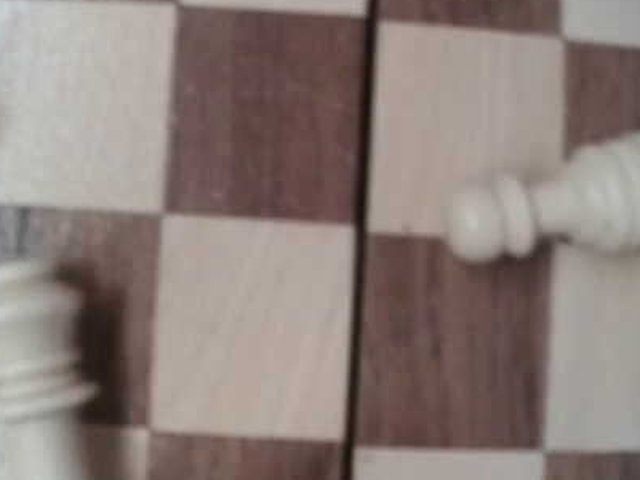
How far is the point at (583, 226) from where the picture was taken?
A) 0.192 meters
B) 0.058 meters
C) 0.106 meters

C)

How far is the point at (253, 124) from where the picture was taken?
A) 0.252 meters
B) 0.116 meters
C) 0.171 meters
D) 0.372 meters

B)

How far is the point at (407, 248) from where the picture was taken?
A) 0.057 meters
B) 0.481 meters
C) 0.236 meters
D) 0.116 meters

D)

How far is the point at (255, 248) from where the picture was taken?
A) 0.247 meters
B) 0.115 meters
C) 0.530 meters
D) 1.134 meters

B)

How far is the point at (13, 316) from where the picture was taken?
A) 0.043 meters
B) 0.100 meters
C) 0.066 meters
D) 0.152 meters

B)

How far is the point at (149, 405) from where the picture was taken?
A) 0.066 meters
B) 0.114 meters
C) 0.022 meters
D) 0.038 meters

B)

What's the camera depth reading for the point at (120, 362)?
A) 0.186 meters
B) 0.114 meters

B)

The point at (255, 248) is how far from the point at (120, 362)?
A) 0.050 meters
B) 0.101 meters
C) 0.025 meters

C)

